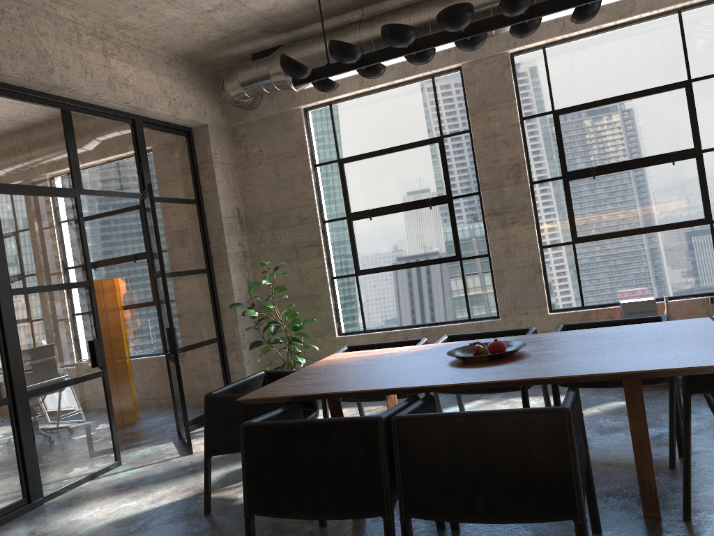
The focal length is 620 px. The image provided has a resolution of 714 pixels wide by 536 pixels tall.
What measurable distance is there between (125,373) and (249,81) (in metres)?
3.46

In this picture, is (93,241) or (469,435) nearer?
(469,435)

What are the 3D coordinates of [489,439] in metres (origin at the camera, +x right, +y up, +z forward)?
(0.50, -0.65, 2.34)

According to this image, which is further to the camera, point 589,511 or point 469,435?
point 589,511

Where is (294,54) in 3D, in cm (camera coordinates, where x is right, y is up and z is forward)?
(-60, 205, 592)

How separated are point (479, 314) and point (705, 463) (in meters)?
2.99

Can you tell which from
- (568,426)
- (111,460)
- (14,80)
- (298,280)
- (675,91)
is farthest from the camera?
(298,280)

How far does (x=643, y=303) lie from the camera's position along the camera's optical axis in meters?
5.13

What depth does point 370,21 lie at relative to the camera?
5658 millimetres

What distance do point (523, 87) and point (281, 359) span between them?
3.86 metres

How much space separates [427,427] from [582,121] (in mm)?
4280

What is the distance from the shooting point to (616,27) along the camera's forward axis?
558cm

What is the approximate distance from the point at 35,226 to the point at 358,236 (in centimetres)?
313

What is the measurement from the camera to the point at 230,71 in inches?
250

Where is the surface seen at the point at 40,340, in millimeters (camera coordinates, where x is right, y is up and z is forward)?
(-2391, -544, 4665)

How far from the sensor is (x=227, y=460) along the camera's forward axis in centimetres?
485

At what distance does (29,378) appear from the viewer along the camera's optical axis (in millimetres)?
4539

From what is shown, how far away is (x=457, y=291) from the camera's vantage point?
6301 mm

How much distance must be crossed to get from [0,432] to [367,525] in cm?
272

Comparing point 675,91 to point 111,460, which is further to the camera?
point 675,91

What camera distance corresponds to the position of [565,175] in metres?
5.84

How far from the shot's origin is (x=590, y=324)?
4230mm

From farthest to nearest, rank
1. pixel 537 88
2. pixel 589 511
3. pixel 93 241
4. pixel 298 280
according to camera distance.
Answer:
pixel 93 241 > pixel 298 280 > pixel 537 88 > pixel 589 511
